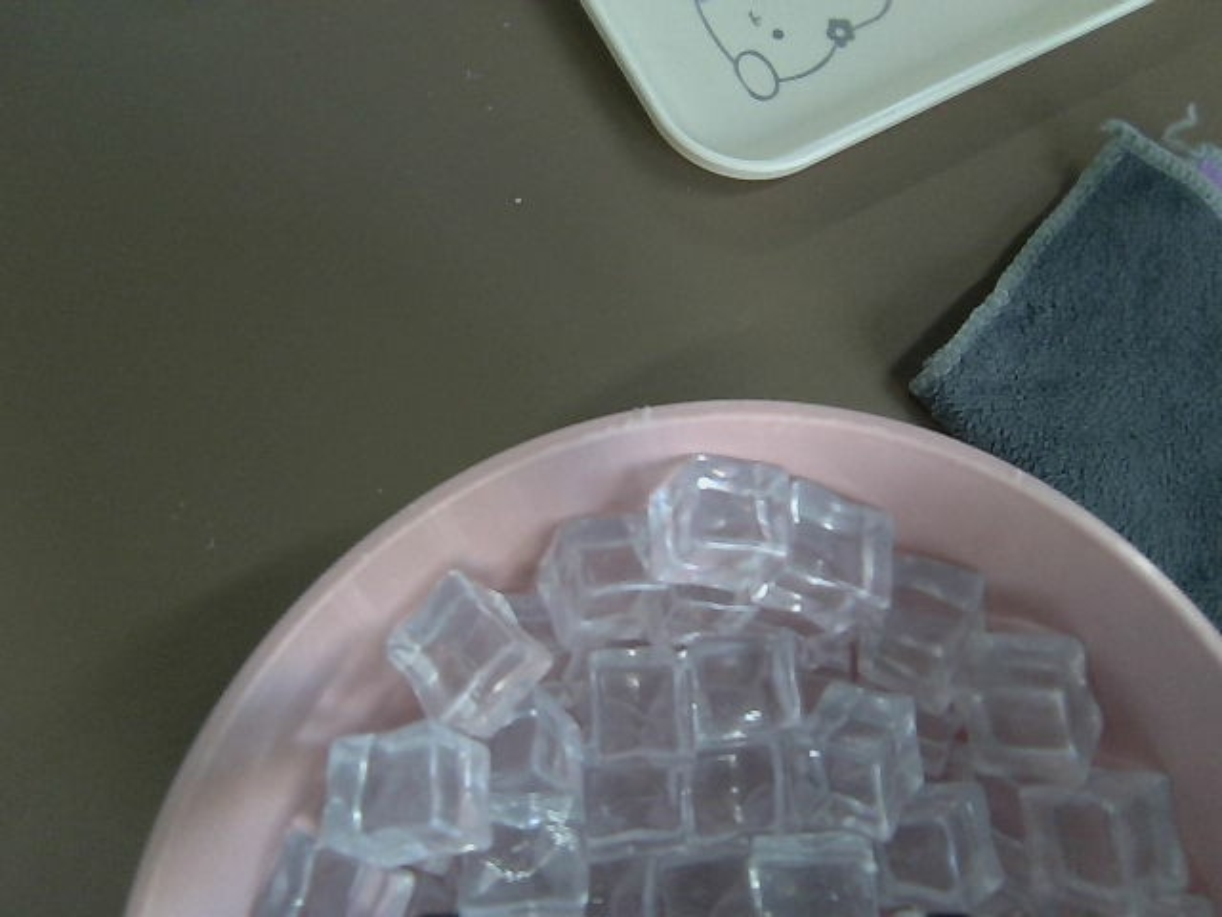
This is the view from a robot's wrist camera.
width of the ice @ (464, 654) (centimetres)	3
